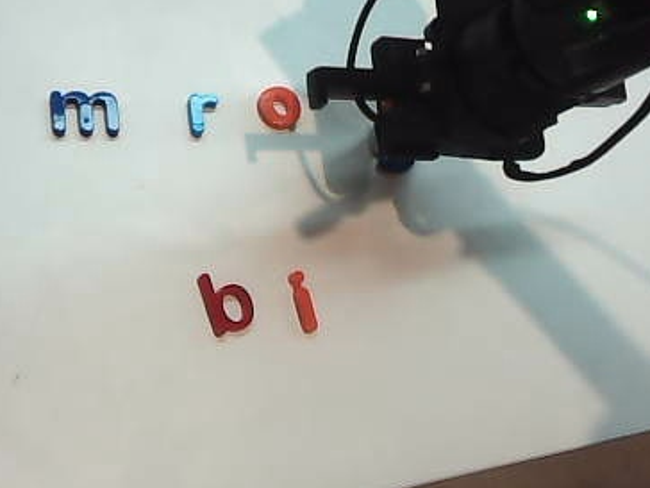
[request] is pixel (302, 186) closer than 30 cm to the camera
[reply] Nope
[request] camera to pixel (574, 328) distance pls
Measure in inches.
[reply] 18.9
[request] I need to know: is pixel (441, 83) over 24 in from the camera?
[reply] Nope
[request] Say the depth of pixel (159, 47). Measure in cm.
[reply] 44.3
